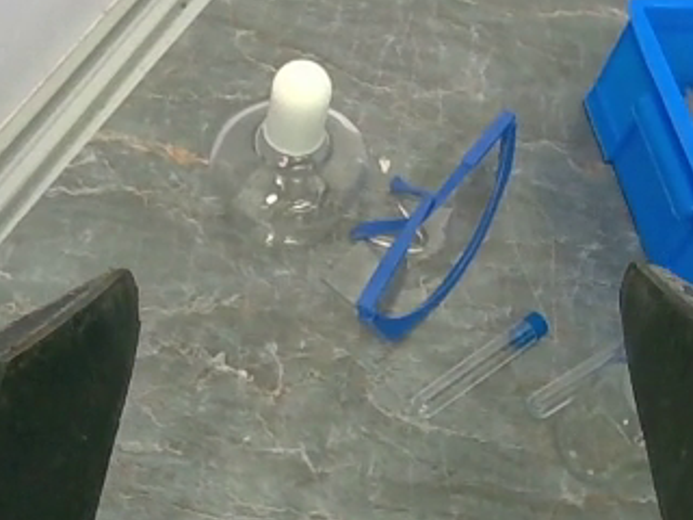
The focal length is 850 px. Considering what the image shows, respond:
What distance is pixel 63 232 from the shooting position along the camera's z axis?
437 mm

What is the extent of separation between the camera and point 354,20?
0.540 meters

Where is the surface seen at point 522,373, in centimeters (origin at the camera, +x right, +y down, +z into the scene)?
(8.9, 5.7, 43.0)

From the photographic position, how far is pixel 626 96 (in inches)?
18.70

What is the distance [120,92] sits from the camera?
487 mm

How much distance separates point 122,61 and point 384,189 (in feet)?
0.575

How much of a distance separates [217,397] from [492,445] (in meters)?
0.132

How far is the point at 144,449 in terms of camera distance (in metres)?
0.389

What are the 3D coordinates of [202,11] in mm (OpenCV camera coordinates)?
(-90, -156, 527)

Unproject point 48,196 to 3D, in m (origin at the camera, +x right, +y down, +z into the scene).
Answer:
(-0.154, -0.034, 0.446)

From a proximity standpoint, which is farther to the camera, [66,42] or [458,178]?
[66,42]

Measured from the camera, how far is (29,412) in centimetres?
10.9

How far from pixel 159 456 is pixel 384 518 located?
10.4cm

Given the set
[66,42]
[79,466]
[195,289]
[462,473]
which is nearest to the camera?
[79,466]

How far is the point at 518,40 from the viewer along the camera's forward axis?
0.552m

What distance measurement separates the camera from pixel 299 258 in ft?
1.470

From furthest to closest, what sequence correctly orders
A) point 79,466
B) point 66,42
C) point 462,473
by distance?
point 66,42 → point 462,473 → point 79,466

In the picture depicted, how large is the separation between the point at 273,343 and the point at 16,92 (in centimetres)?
23.4

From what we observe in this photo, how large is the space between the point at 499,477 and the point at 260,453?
11.1 centimetres

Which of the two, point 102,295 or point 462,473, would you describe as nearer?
point 102,295

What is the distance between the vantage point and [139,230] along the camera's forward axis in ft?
1.455

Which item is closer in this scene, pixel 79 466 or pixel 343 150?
pixel 79 466

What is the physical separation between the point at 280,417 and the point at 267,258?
8.5 centimetres
